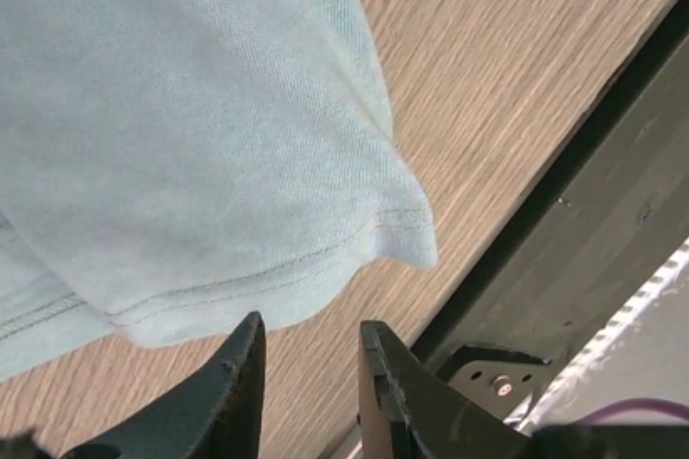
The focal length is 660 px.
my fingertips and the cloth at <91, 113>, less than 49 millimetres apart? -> no
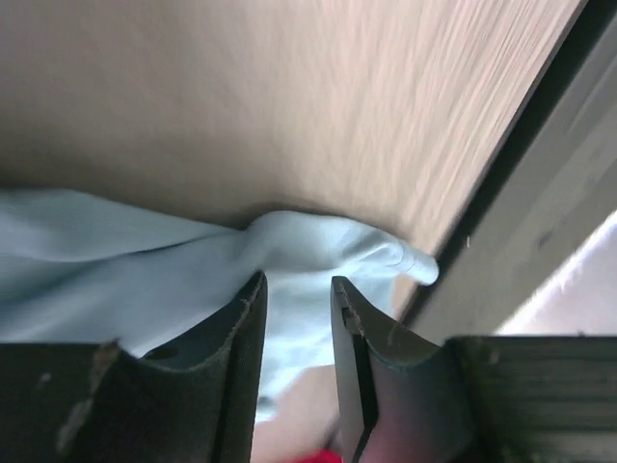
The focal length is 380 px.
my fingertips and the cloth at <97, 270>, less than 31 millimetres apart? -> no
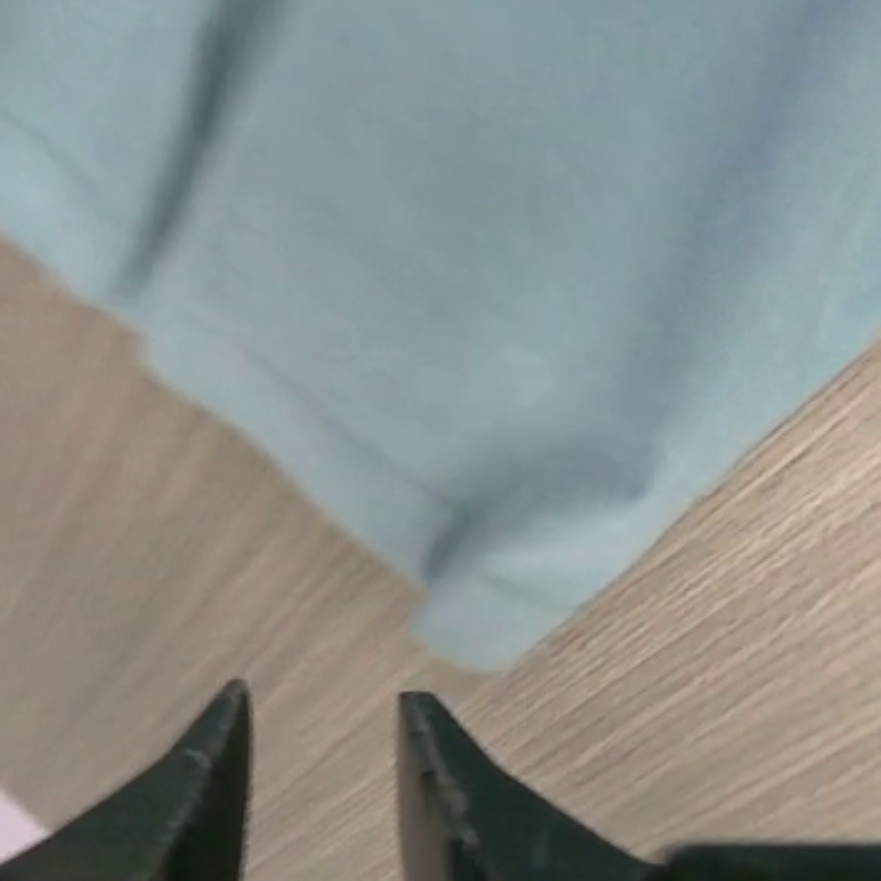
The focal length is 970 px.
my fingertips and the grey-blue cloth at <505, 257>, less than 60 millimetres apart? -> no
